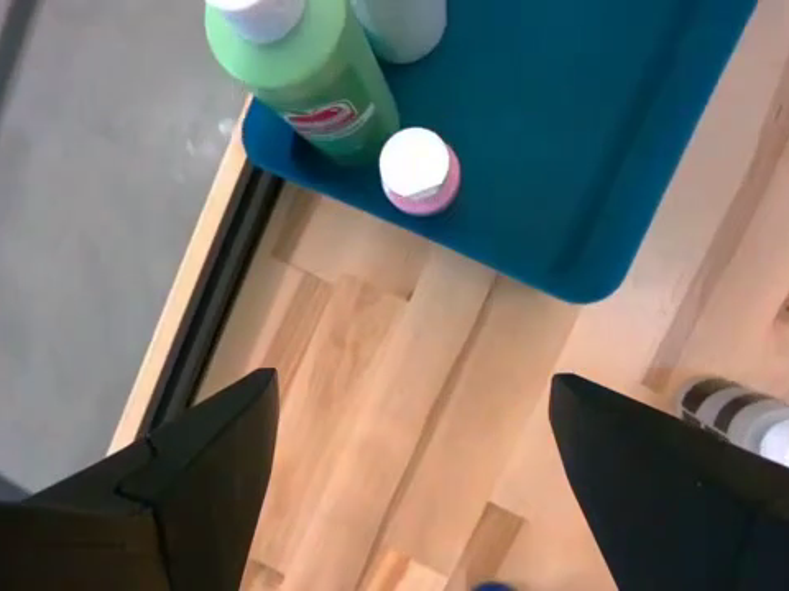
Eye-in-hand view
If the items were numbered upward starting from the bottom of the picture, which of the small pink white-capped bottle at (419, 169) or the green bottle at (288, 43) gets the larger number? The green bottle
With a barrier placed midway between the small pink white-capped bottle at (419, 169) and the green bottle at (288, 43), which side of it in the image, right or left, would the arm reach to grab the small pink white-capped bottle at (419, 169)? Right
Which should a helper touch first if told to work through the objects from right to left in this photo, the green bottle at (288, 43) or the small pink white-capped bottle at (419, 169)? The small pink white-capped bottle
